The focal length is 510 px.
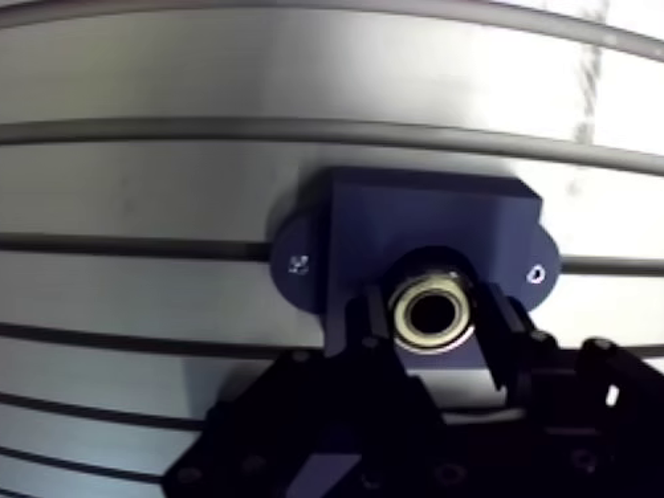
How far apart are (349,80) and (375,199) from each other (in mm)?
45

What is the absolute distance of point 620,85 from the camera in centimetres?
17.4

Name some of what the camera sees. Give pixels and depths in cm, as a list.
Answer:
- slotted aluminium table (182, 159): 18.7 cm
- dark blue housing (434, 219): 17.2 cm

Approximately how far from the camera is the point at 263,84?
0.175 metres

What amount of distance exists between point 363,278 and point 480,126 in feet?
0.236

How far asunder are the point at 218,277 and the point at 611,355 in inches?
5.97

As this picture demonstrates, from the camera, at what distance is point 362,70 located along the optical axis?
17.4 centimetres

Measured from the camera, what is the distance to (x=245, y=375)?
0.230m

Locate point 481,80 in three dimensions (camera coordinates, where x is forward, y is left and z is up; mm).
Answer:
(175, -55, 62)

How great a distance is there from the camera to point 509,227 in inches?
6.84

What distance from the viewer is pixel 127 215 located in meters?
0.195

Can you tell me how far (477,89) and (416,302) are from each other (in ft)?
0.267

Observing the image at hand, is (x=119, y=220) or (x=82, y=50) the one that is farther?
(x=119, y=220)

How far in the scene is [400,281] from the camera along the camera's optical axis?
0.564 ft

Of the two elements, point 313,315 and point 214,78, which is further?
point 313,315

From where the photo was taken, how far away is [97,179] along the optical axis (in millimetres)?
189

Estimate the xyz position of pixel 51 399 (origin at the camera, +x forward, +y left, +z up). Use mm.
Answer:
(238, 154, -81)
